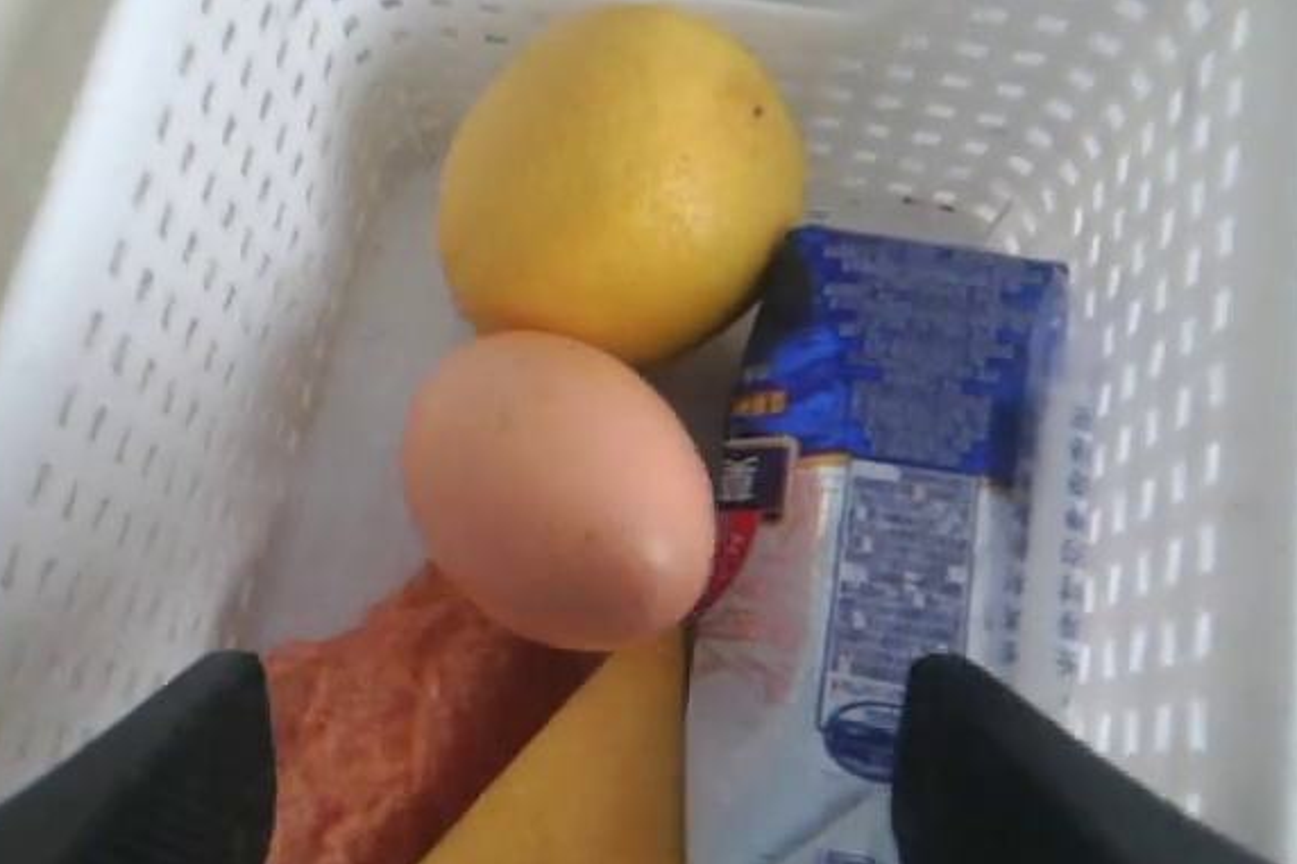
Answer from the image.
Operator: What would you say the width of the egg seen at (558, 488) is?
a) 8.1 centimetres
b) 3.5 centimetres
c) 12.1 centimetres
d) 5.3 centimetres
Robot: d
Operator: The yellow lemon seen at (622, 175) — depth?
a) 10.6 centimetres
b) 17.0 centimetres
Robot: b
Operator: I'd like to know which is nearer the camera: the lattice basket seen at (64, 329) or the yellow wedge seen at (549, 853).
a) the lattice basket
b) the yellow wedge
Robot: a
